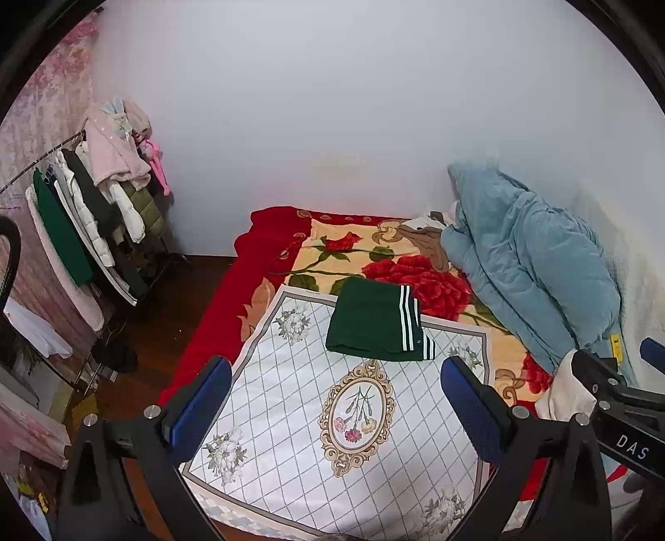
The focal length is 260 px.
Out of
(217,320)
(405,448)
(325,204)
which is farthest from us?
(325,204)

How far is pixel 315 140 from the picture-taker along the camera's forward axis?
1186 mm

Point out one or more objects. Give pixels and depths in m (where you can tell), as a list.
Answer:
- white diamond-pattern mat (291, 400): 0.697 m
- clothes rack (82, 225)

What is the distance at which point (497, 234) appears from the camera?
3.096 ft

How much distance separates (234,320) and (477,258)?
3.453 ft

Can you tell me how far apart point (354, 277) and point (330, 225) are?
46.3 cm

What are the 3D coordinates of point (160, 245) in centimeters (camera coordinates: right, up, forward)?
(-142.0, 22.3, 175.5)

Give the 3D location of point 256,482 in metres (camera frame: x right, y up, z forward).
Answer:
(-0.210, -0.577, 0.493)

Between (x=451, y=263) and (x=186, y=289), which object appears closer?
(x=451, y=263)

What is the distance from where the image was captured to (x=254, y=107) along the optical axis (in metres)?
1.074

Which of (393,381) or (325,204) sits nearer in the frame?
(393,381)

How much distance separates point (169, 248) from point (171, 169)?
0.761m

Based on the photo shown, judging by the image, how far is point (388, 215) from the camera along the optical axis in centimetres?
141.9

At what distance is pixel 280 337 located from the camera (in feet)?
2.869

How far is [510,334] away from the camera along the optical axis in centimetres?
83.2

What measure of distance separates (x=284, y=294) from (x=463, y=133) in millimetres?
1159

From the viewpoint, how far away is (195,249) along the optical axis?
181.2 centimetres

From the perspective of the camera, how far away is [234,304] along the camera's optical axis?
0.978 meters
